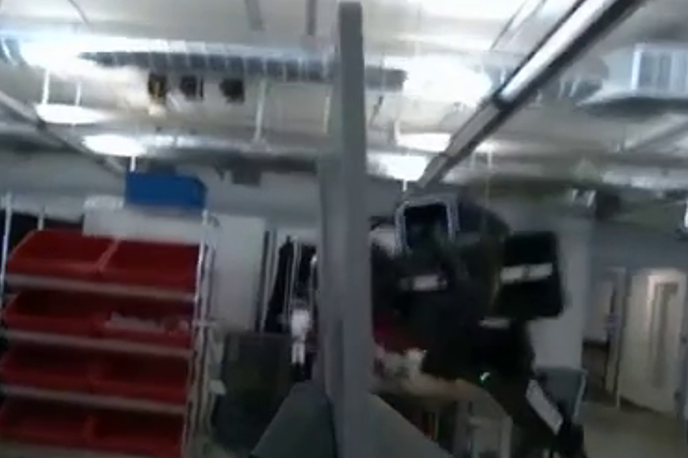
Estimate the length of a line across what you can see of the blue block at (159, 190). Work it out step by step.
Real size ~ 47.1 cm
Endpoints: (124, 187), (206, 194)
Size in pixels = sqrt((206 - 124)**2 + (194 - 187)**2) = 82 px
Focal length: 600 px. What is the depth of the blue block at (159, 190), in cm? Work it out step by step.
Depth = focal length * real size / size in pixels = 600 * 47.1 / 82 = 344.6 cm
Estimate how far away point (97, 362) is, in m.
3.529
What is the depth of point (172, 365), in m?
3.517
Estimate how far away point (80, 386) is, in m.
3.453
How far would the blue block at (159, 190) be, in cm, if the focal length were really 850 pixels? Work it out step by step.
Depth = focal length * real size / size in pixels = 850 * 47.1 / 82 = 488.2 cm
